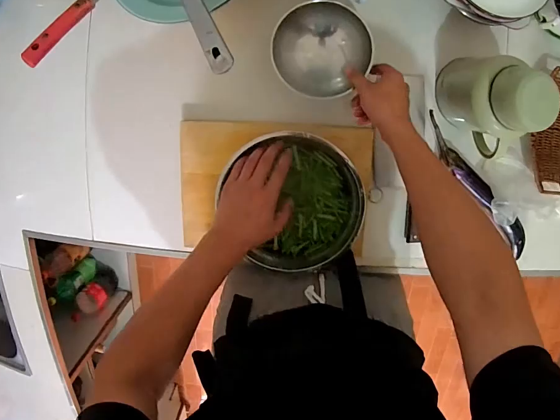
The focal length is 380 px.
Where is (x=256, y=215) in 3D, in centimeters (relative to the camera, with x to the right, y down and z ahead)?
(-3.2, 0.7, 52.5)

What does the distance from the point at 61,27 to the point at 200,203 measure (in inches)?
15.59

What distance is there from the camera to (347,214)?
62.9 cm

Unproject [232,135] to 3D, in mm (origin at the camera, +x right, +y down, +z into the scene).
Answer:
(-83, -127, 643)

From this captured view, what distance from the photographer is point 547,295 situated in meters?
1.491

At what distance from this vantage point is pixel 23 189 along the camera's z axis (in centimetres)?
71.4

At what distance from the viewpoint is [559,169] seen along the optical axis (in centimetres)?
61.2

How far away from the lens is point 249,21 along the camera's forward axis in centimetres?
57.2

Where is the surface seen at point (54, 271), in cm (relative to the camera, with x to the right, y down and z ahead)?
(-91.2, 24.6, 132.6)

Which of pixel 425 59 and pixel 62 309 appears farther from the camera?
pixel 62 309

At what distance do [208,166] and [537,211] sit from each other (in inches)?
26.07

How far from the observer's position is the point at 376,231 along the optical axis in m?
0.690

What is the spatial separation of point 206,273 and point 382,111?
1.041ft

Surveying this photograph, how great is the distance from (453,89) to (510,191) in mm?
206

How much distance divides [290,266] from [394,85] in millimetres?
351

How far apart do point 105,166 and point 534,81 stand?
0.735m

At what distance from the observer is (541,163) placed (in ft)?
2.036

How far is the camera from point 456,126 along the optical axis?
0.633 meters

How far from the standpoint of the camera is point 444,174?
385 millimetres

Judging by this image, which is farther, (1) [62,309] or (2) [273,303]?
(1) [62,309]
